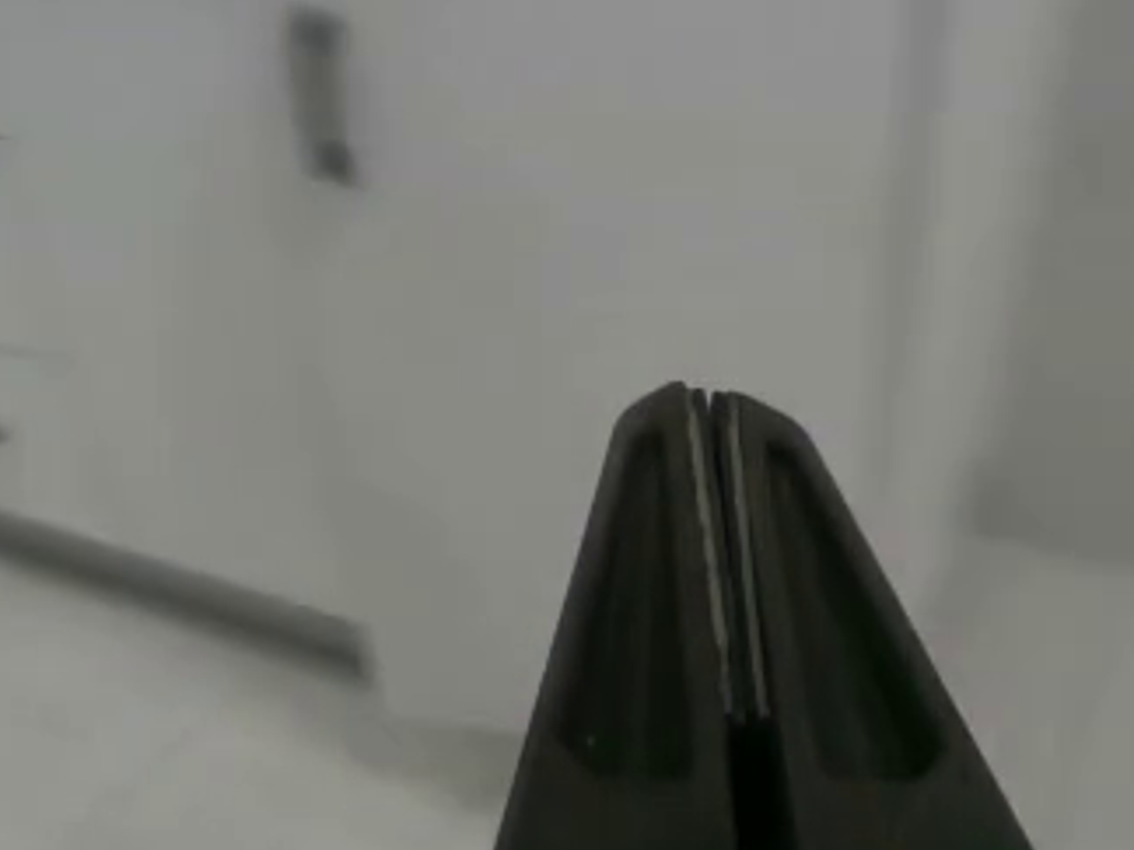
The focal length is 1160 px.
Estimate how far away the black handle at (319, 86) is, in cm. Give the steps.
Physical span ≈ 11.8 cm
Edge pixels: (312, 10), (329, 180)
Span in pixels = √((329 − 312)² + (180 − 10)²) = 171 px
Depth = focal length × physical span ÷ span in pixels = 1160 × 11.8 ÷ 171 = 80.0 cm
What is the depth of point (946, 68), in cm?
64.3
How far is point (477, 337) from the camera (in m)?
0.86
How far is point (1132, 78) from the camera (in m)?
1.11
